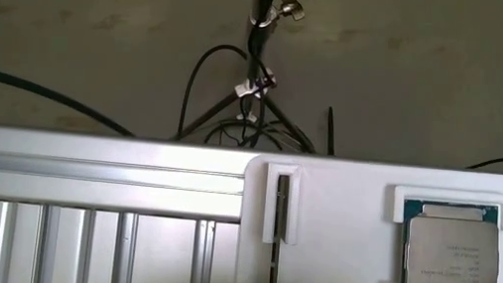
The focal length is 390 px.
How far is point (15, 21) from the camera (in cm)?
109.4
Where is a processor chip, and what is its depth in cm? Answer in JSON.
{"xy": [450, 252], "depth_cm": 17.9}
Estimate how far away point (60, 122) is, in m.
1.062
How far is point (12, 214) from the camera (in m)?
0.198
